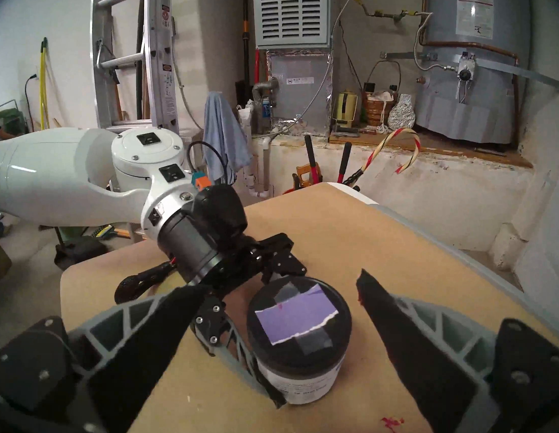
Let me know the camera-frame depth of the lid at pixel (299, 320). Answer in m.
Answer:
around 0.159 m
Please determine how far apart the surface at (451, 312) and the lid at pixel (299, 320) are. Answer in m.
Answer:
around 0.104 m
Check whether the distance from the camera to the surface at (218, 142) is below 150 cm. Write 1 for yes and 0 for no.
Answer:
1
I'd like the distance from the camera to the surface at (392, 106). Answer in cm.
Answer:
around 139.2 cm
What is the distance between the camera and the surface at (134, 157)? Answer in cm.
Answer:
around 23.2 cm
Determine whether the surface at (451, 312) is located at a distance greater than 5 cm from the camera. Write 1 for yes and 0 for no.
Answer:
1
